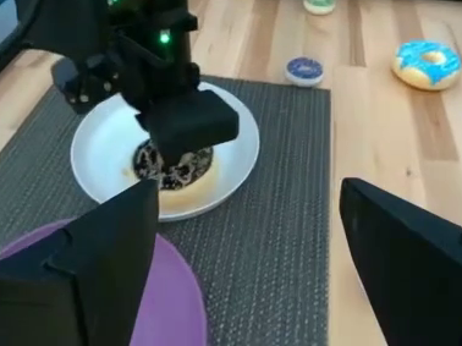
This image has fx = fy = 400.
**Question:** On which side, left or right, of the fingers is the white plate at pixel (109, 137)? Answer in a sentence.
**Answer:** With the gripper as reference, the white plate at pixel (109, 137) sits to the left.

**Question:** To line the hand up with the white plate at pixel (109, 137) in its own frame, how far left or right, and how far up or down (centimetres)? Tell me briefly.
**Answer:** Go 13.0 cm left and 10.3 cm down.

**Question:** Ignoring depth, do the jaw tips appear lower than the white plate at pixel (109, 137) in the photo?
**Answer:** Yes.

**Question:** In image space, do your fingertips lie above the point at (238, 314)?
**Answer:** Yes.

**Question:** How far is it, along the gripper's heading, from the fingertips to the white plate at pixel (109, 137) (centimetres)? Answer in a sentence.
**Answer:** Measured along the approach axis, the fingertips are short of the white plate at pixel (109, 137) by 31.4 cm.

